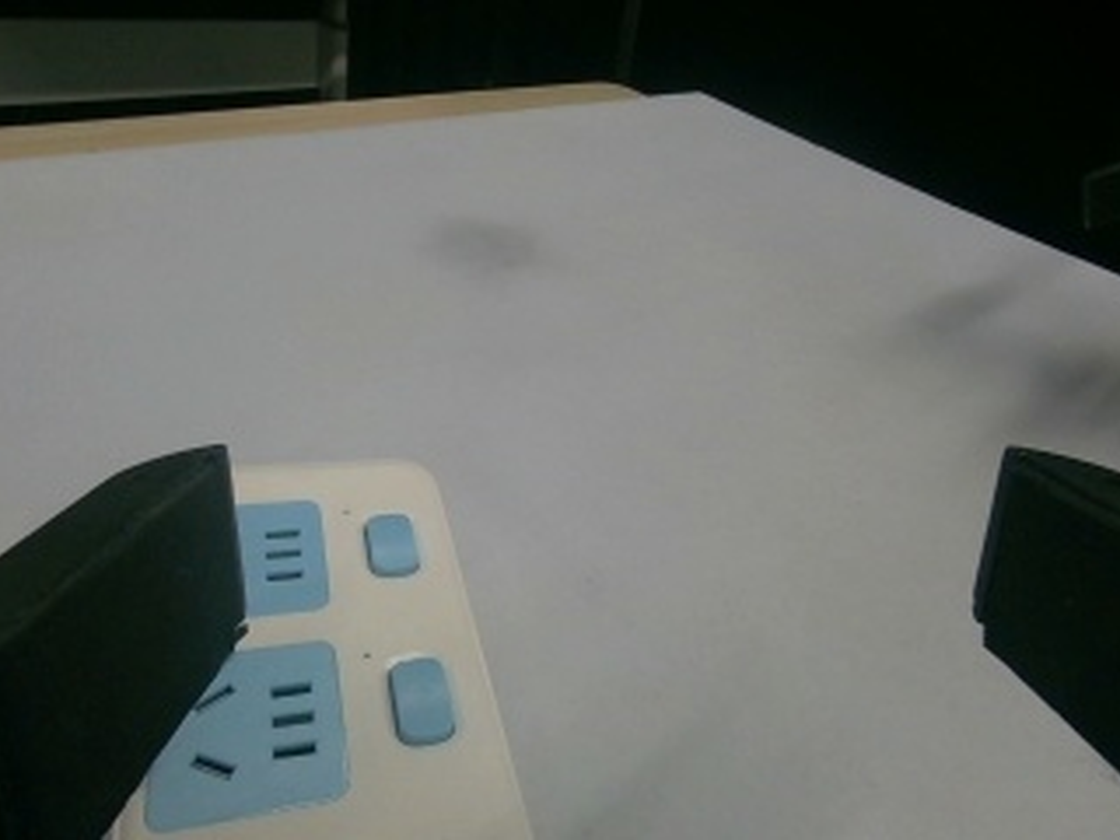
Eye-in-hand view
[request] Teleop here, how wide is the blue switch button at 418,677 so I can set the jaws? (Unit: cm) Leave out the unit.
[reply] 1.1
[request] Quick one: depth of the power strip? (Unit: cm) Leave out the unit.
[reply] 14.8
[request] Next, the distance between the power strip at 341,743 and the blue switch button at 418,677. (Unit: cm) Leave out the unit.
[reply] 2.0
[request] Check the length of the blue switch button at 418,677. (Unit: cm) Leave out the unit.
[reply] 1.8
